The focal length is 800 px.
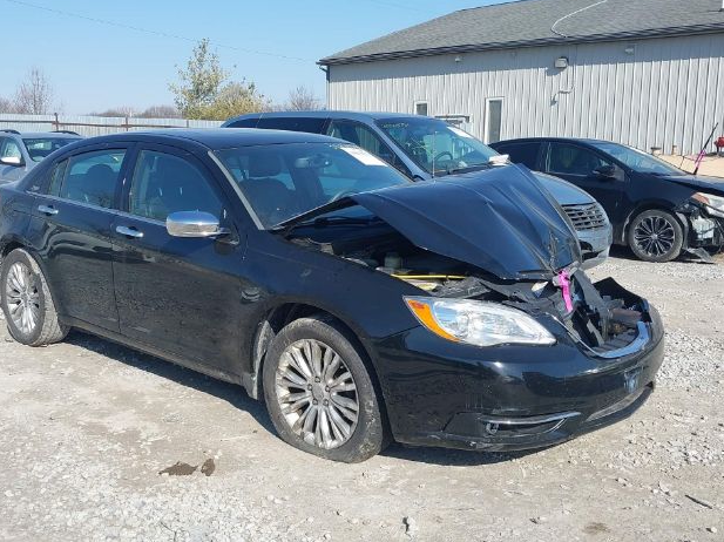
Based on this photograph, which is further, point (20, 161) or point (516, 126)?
point (516, 126)

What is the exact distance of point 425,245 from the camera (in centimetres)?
402

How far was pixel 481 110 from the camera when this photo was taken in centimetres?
2408

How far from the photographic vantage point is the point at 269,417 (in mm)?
4684

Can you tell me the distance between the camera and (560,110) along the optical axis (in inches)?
879

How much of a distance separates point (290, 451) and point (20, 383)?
223 centimetres

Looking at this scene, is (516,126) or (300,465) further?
(516,126)

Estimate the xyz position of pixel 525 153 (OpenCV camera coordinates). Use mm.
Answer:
(2394, -1738, 11875)

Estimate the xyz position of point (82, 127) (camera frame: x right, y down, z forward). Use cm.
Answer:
(-1033, -532, 2902)

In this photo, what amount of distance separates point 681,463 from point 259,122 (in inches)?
283

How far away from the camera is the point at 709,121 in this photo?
64.1ft

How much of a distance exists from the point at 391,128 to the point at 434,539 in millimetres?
6327

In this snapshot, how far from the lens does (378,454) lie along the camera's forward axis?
13.9ft

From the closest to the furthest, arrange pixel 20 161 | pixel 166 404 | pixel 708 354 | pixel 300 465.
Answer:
pixel 300 465
pixel 166 404
pixel 708 354
pixel 20 161

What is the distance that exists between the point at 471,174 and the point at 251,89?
41656 millimetres

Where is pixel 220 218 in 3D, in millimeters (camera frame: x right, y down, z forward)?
(-828, -305, 4620)

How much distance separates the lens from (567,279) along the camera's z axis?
449cm

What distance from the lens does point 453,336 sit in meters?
3.72

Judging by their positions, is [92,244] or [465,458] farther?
[92,244]

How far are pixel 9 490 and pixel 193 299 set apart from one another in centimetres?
144

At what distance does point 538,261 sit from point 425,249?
24.8 inches

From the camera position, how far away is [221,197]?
15.4ft

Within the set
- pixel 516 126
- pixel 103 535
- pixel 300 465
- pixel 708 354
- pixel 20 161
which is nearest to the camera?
pixel 103 535
